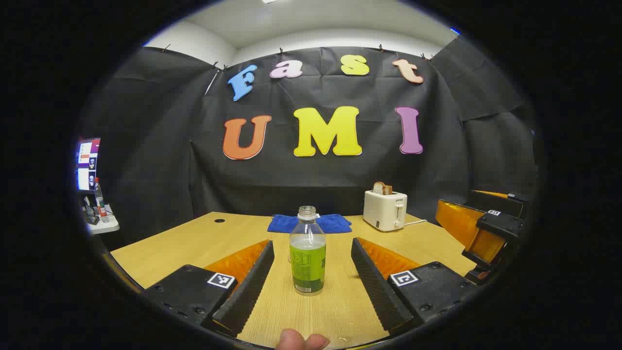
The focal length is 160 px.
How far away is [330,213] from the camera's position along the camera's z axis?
71.4 cm

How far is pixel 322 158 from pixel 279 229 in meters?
0.40

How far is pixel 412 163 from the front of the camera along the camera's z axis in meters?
0.67

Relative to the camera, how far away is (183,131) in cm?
67.0

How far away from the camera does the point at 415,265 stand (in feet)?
0.24

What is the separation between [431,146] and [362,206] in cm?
55.5

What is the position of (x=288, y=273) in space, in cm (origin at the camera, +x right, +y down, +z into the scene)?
(-5.1, 24.8, 28.2)

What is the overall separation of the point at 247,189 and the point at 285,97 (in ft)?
1.96

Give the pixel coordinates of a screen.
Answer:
(88,165)

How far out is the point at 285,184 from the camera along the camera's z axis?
0.71 meters

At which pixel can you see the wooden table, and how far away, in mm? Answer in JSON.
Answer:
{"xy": [194, 243], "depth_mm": 348}

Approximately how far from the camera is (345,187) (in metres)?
0.69

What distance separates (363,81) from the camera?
27.17 inches

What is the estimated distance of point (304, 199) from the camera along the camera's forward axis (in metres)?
0.71

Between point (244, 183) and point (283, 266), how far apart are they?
53.7cm

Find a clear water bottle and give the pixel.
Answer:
[307,253]

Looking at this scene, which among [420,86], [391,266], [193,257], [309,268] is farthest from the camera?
[420,86]

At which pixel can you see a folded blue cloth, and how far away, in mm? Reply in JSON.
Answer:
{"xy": [334, 224], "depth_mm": 581}

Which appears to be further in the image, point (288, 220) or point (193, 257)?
point (288, 220)

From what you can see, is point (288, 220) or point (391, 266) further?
point (288, 220)

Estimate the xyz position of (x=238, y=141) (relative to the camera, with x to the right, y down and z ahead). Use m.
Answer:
(-0.389, -0.217, 0.748)

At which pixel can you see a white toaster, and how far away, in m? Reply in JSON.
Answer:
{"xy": [385, 210], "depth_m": 0.485}
